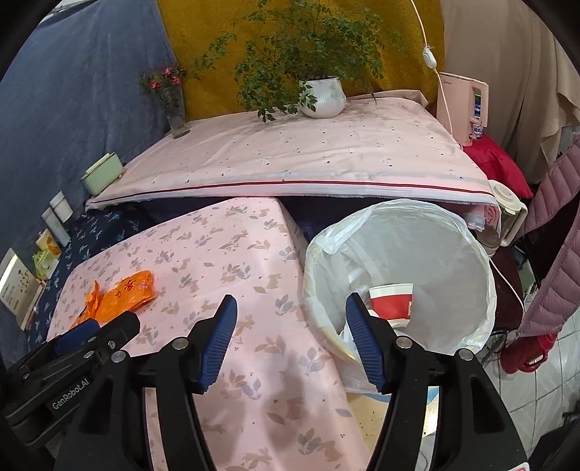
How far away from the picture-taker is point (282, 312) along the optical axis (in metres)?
0.246

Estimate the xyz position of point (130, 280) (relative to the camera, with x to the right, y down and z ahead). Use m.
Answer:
(-0.266, 0.062, 0.299)

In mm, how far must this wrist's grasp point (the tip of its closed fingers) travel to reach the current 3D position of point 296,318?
119

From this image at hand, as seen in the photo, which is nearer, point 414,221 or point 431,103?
point 414,221

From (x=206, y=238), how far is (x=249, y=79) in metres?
0.517

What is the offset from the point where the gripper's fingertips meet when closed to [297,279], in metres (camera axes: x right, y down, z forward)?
(0.006, 0.009, 0.150)

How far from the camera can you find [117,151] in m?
0.804

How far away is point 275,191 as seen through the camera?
1.359ft

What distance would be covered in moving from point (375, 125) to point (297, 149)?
0.263m

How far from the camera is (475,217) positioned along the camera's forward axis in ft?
1.034

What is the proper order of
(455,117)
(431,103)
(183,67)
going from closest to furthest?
1. (455,117)
2. (431,103)
3. (183,67)

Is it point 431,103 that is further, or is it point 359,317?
point 431,103

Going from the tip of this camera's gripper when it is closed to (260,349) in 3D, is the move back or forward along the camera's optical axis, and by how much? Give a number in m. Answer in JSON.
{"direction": "forward", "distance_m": 0.090}

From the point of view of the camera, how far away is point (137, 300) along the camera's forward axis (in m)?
0.270

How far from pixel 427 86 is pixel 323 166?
675mm

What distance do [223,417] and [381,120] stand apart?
2.516 feet

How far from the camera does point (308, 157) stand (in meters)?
0.436

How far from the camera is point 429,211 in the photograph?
0.289 meters

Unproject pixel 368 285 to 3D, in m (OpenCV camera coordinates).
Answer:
(0.145, 0.079, 0.400)

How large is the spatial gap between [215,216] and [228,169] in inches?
4.42

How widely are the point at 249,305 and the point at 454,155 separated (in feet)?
1.688

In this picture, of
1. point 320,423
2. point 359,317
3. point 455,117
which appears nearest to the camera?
point 359,317

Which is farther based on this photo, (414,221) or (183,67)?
(183,67)

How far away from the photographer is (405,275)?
1.247 ft

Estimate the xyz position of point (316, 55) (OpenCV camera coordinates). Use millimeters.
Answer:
(68, -508, 448)

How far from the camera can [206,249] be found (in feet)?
1.154

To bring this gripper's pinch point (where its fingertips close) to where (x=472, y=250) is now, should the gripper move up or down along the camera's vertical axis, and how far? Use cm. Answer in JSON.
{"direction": "up", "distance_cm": 2.7}
